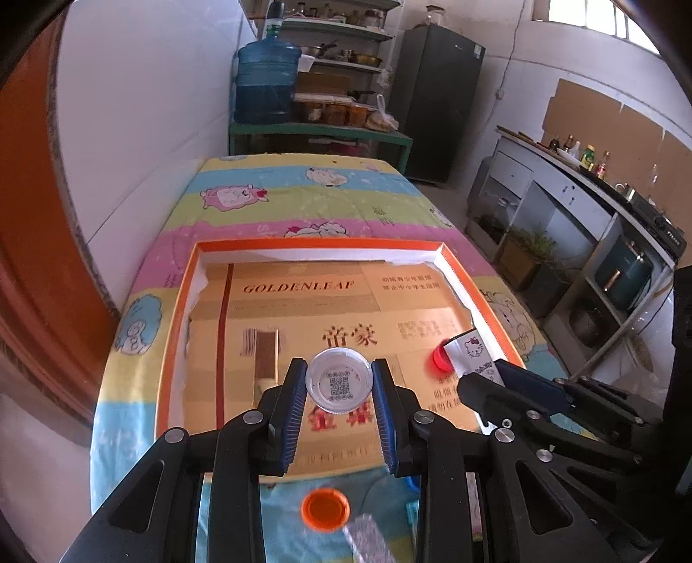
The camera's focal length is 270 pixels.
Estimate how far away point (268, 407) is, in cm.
8.7
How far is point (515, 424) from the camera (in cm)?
9.1
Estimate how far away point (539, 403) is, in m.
0.112
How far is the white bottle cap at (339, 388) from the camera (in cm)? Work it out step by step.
Real size ≈ 3.2 cm
Opposite edges: (339, 347), (339, 414)
Size in the image = 414 − 347 = 67 px
Distance from the camera = focal length × real size / size in the image = 270 × 3.2 / 67 = 12.9 cm
